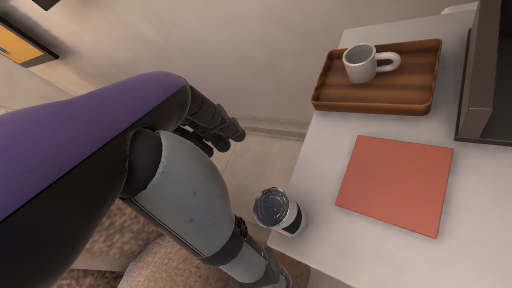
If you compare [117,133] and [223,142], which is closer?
[117,133]

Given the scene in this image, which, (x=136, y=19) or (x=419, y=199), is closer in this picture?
(x=419, y=199)

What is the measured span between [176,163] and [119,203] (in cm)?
32.5

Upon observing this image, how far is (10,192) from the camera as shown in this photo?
0.220 feet

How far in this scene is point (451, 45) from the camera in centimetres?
37.4

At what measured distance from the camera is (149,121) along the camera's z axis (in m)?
0.13

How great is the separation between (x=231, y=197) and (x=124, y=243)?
1.18 meters

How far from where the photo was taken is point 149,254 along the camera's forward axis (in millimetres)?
407

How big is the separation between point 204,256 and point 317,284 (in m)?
1.15

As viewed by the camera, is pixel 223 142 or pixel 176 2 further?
pixel 176 2

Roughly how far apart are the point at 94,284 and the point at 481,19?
0.72 metres

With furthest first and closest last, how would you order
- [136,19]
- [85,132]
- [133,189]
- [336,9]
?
[136,19]
[336,9]
[133,189]
[85,132]

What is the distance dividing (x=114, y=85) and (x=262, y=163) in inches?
57.25

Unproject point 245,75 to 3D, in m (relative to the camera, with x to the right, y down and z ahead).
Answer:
(-0.056, -0.367, 1.228)

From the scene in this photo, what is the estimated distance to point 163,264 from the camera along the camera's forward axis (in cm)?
38.2

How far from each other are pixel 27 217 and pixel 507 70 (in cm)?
48.5

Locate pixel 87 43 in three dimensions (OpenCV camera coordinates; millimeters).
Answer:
(-1209, -721, 1646)

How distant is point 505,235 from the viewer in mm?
244

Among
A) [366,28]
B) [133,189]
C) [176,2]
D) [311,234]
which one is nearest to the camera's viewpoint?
[133,189]

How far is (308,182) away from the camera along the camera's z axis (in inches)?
14.93

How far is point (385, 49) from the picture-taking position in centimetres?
40.9

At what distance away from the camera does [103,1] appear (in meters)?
1.13

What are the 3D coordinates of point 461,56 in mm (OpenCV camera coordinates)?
(320, -136, 357)
